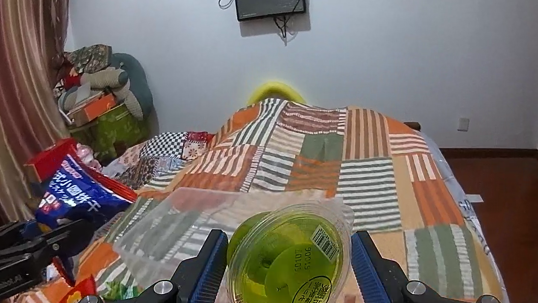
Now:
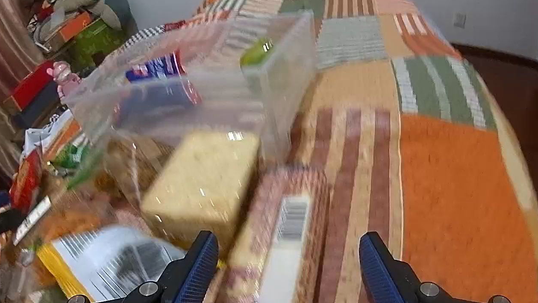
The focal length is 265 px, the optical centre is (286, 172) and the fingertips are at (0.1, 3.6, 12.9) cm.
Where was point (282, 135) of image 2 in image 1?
out of view
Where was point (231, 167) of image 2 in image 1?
out of view
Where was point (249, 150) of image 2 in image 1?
out of view
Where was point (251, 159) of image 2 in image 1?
out of view
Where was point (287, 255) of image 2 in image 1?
out of view
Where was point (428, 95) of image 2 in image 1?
[431, 276]
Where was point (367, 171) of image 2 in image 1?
out of view
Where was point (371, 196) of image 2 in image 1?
out of view
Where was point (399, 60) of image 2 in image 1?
[410, 234]
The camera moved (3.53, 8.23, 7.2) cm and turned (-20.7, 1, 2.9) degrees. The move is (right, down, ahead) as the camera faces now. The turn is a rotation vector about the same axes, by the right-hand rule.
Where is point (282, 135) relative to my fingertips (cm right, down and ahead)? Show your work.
In image 1: out of view, so can't triangulate
Estimated depth: about 18.8 cm
Right of the camera = (x - centre x) * depth / focal length = (282 - 286) * 18.8 / 265 = -0.3 cm
Down from the camera = (y - centre y) * depth / focal length = (135 - 172) * 18.8 / 265 = -2.6 cm
Offset = (right, down, depth) - fingertips = (-0.3, -2.6, 18.8) - (0.1, 3.6, 12.9) = (-0.4, -6.2, 5.9) cm
Between the fingers? no
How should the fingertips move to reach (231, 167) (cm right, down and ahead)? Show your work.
In image 1: out of view, so can't triangulate
Estimated depth: about 14.9 cm
Right of the camera = (x - centre x) * depth / focal length = (231 - 286) * 14.9 / 265 = -3.1 cm
Down from the camera = (y - centre y) * depth / focal length = (167 - 172) * 14.9 / 265 = -0.3 cm
Offset = (right, down, depth) - fingertips = (-3.1, -0.3, 14.9) - (0.1, 3.6, 12.9) = (-3.2, -3.9, 2.0) cm
Between the fingers? no
